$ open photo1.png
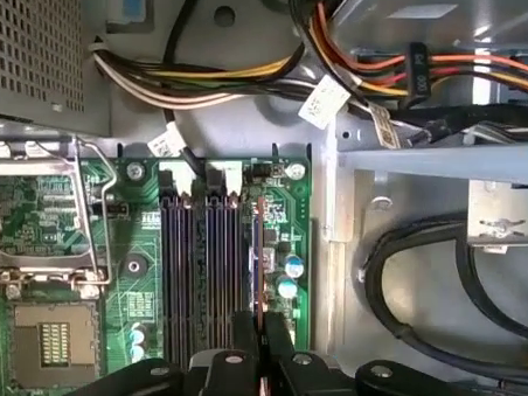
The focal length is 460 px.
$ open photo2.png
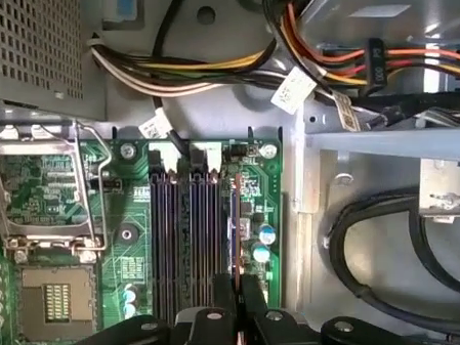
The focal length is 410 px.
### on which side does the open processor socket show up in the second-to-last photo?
left

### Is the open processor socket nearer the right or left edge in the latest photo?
left

